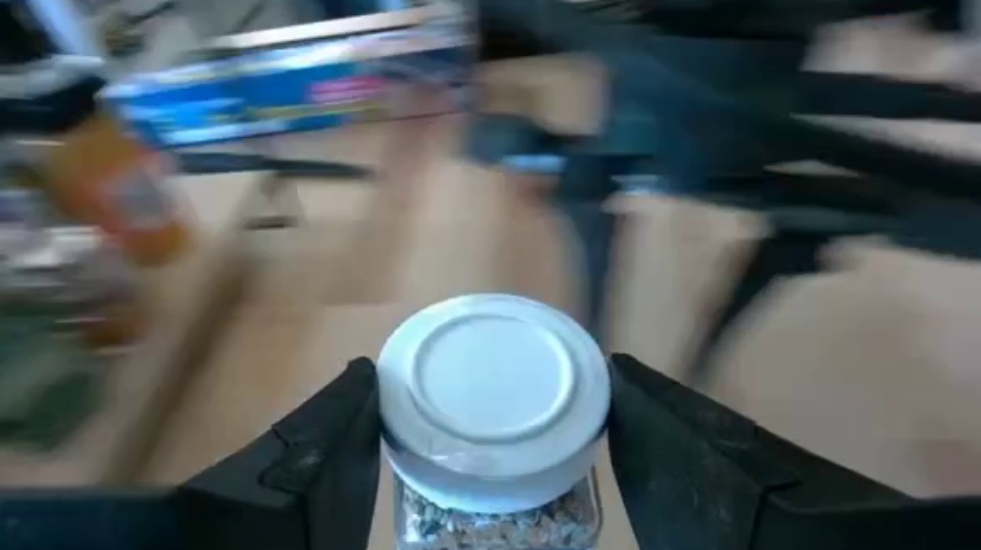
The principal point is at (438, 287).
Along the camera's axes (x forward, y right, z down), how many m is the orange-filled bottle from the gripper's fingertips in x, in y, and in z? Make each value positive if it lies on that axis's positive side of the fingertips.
(0.178, -0.184, -0.078)

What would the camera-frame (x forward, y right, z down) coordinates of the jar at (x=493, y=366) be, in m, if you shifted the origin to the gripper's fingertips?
(-0.015, -0.001, -0.006)

